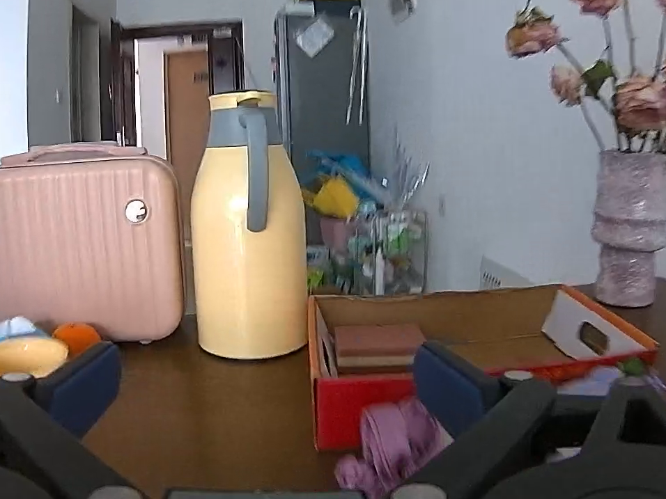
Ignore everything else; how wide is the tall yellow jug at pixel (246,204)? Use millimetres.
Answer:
133 mm
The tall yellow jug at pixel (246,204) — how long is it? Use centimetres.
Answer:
31 cm
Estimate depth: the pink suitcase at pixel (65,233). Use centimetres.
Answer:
61 cm
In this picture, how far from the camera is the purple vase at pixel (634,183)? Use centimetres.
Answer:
64 cm
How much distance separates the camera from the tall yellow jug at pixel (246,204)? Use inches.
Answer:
22 in
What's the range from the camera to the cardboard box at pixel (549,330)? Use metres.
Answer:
0.59 m
